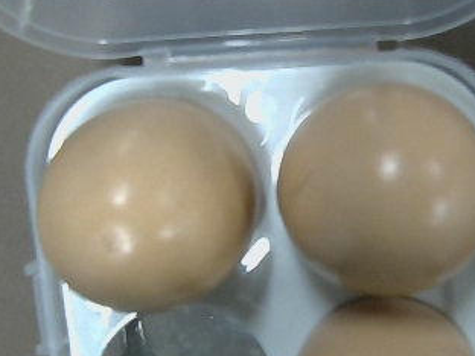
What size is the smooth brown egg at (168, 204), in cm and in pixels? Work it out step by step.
Physical size ≈ 4.0 cm
Edges: (38, 204), (255, 204)
Size in the image = 255 - 38 = 217 px
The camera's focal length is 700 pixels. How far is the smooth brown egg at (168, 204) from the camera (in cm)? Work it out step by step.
Depth = focal length × physical size / size in the image = 700 × 4.0 / 217 = 12.9 cm
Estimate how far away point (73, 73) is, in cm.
17.7
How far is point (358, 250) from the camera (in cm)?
12.6
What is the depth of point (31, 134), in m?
0.178
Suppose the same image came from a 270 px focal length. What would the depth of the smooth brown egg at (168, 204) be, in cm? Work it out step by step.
Depth = focal length × physical size / size in the image = 270 × 4.0 / 217 = 5.0 cm
